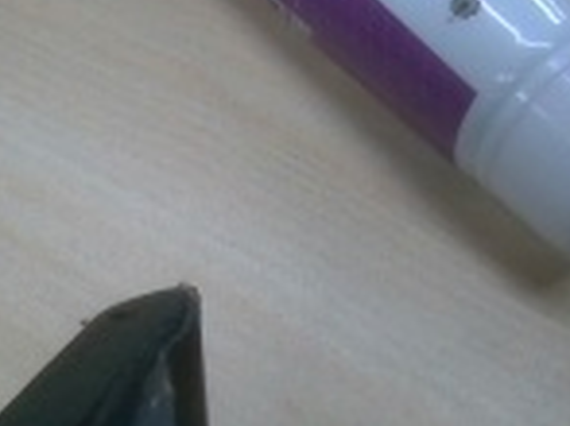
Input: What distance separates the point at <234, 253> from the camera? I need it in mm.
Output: 139 millimeters.
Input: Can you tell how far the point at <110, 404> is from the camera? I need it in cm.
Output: Roughly 7.0 centimeters.
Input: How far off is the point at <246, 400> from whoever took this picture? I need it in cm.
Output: I'd say 12.6 centimeters.
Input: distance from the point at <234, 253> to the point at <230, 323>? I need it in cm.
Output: Estimated: 1.2 centimeters.
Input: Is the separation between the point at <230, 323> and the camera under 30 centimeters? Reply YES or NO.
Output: YES
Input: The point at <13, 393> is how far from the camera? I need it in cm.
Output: 13.1 centimeters.
